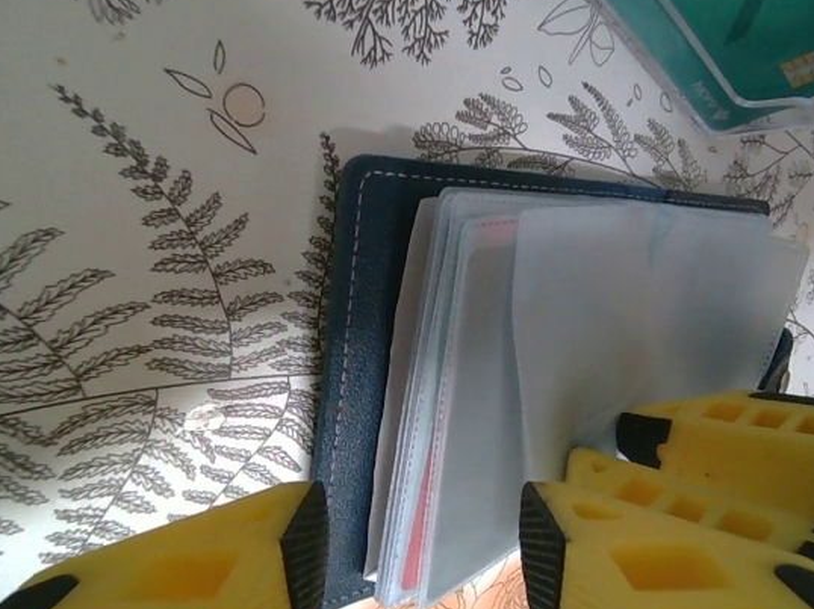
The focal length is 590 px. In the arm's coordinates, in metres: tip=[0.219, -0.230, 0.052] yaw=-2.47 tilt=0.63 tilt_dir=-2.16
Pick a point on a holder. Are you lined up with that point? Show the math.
Holder: pixel (341, 384)
Where the gripper would land, going straight down: (322, 420)
Error right in the image ≈ 0.004 m
Error up in the image ≈ 0.007 m
Image right, in the arm's axes = (cos(yaw), sin(yaw)) = (cos(-2.47), sin(-2.47)) = (-0.783, -0.622)
Image up, in the arm's axes = (-sin(yaw), cos(yaw)) = (0.622, -0.783)
Move = error right × image right + error up × image up = 0.004 × (-0.783, -0.622) + 0.007 × (0.622, -0.783) = (0.001, -0.008) m
Goal = tip + move = (0.219, -0.230) + (0.001, -0.008) = (0.220, -0.238) m
Length of the move = √(0.001² + (-0.008)²) = 0.008 m
Lined up (within 0.02 m)? 0.008 < 0.02, so yes
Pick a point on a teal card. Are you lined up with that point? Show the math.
Teal card: pixel (711, 6)
Where the gripper would land, going straight down: (322, 420)
Error right in the image ≈ 0.096 m
Error up in the image ≈ 0.085 m
Image right, in the arm's axes = (cos(yaw), sin(yaw)) = (cos(-2.47), sin(-2.47)) = (-0.783, -0.622)
Image up, in the arm's axes = (-sin(yaw), cos(yaw)) = (0.622, -0.783)
Move = error right × image right + error up × image up = 0.096 × (-0.783, -0.622) + 0.085 × (0.622, -0.783) = (-0.022, -0.126) m
Goal = tip + move = (0.219, -0.230) + (-0.022, -0.126) = (0.197, -0.356) m
Length of the move = √((-0.022)² + (-0.126)²) = 0.128 m
Lined up (within 0.02 m)? 0.128 ≥ 0.02, so no
